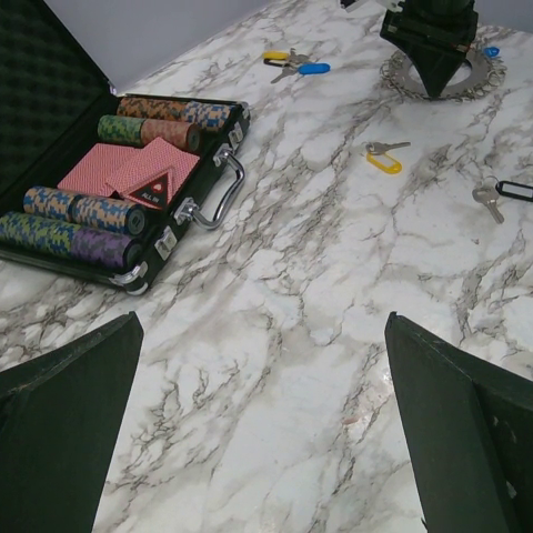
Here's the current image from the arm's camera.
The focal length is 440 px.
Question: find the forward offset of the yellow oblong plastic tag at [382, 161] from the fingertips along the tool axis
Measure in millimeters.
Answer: 350

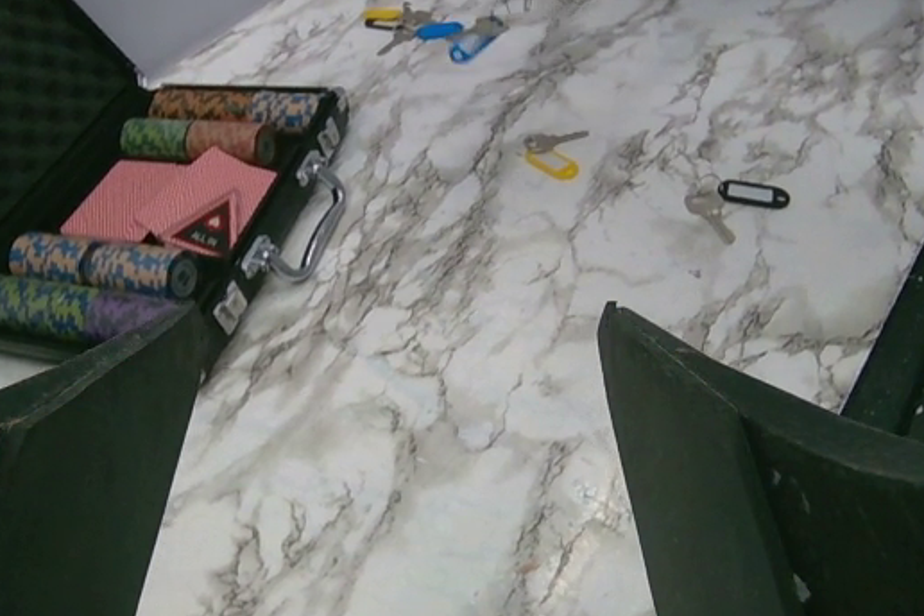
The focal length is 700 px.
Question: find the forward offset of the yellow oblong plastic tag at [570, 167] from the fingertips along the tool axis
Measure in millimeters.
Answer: 315

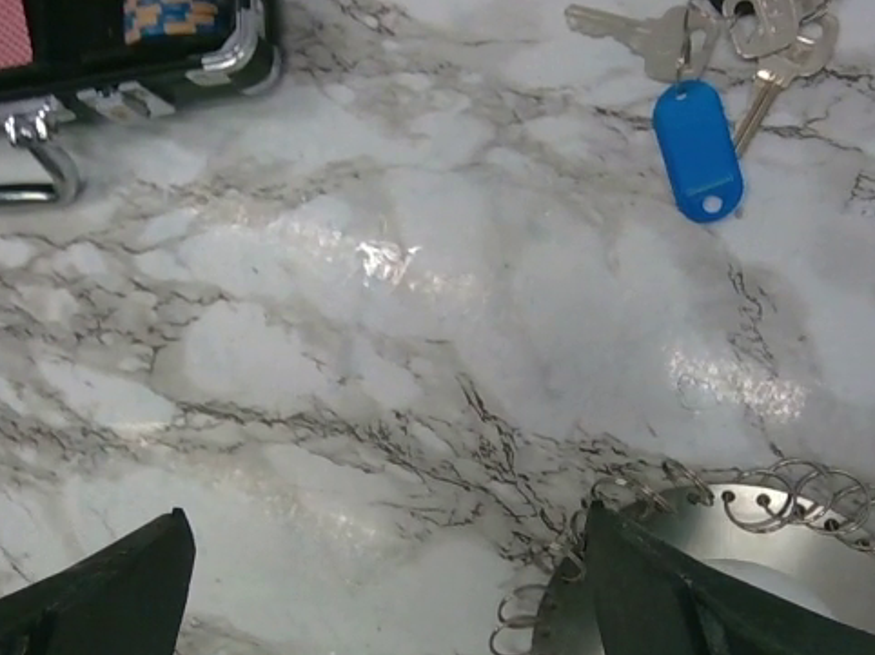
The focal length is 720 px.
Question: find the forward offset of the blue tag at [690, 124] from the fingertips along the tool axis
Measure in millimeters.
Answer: 156

